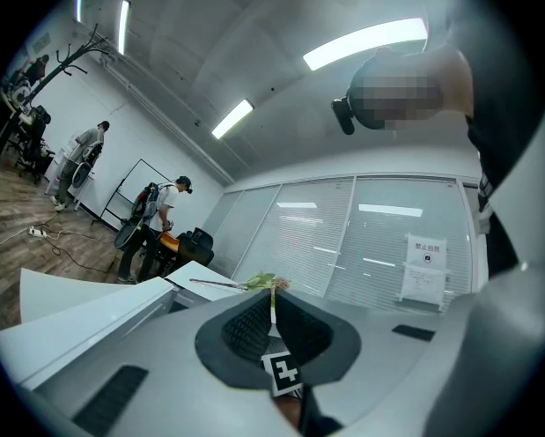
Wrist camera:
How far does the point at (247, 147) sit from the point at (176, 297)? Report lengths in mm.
Approximately 3988 mm.
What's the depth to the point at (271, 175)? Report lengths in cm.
It's about 256.9 cm away.
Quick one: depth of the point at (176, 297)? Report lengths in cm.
Close to 19.5 cm.
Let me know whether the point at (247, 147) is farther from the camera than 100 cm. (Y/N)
Y
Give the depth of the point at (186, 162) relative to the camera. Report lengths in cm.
The point at (186, 162) sits about 314.7 cm away.
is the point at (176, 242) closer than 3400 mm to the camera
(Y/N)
Y
